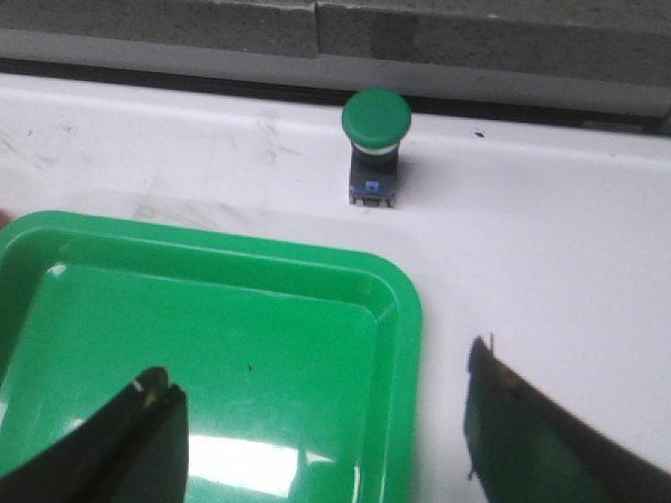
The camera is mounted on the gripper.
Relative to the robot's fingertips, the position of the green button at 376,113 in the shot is higher.
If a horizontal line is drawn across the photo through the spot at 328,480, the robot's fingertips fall above it.
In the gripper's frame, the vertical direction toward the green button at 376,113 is up.
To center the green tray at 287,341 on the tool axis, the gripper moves 1.9 centimeters left and 9.3 centimeters down.
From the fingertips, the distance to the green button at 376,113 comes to 21.6 centimeters.
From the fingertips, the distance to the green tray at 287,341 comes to 21.2 centimeters.
